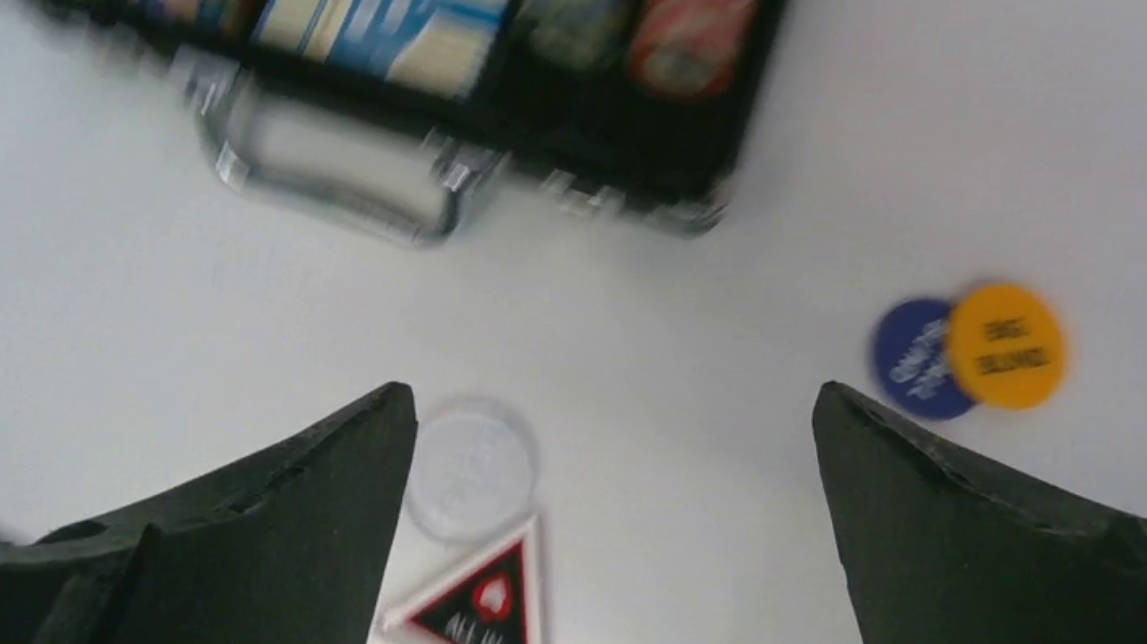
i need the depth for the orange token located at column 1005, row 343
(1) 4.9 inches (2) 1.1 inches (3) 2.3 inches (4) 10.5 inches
4
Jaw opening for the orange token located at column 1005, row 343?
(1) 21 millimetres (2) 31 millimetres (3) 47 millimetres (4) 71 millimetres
3
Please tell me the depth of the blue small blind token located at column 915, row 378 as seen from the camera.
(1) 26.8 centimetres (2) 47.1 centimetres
1
